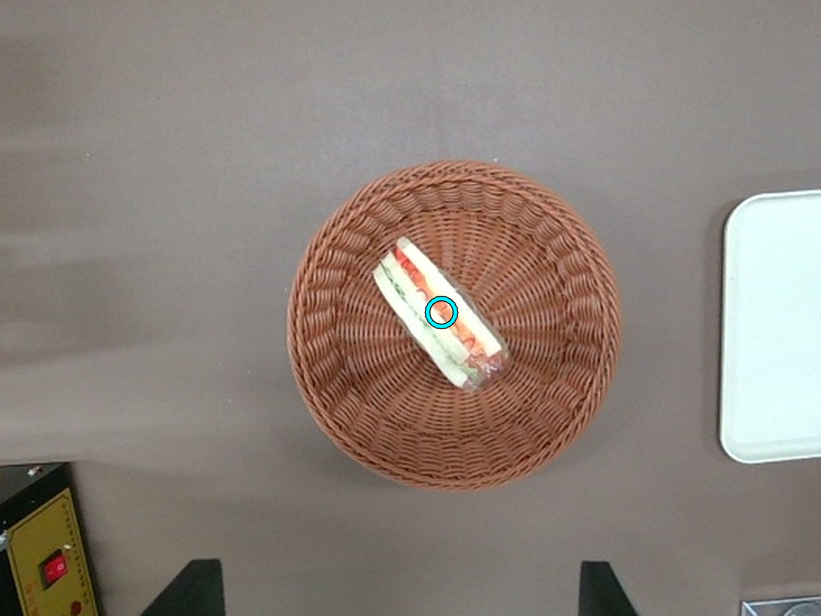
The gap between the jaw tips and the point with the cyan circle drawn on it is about thirty-four centimetres.
